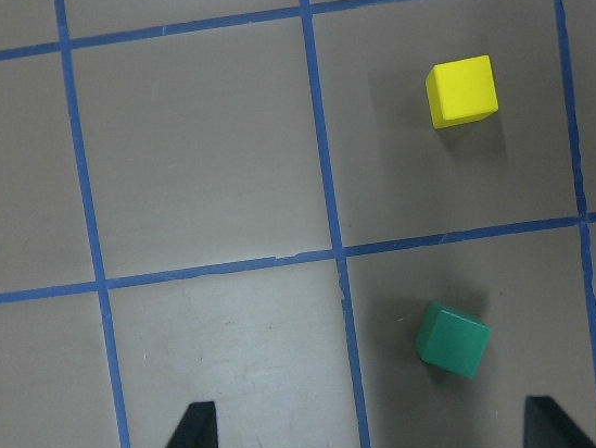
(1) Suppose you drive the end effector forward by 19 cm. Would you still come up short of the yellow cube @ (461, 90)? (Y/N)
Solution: Y
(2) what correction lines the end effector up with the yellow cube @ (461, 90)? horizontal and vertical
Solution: Move 10.2 cm right and 14.5 cm up.
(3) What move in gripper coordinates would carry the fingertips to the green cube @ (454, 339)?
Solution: In the end effector's own frame, reaching the green cube @ (454, 339) takes a move of 9.8 cm right, 7.2 cm down and 28.0 cm forward.
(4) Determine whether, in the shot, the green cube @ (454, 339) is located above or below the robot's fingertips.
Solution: The green cube @ (454, 339) appears above the robot's fingertips in the shot.
